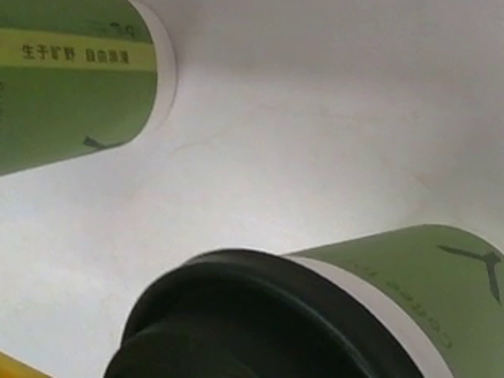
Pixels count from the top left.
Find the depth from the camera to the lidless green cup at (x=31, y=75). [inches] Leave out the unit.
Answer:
8.4
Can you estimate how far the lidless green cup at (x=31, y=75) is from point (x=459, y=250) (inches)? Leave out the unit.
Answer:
5.7
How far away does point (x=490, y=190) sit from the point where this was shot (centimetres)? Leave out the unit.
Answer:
20.1
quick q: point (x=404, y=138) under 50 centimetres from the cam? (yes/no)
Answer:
Yes.
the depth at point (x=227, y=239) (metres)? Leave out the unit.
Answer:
0.273
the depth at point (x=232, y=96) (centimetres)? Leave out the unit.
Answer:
26.1
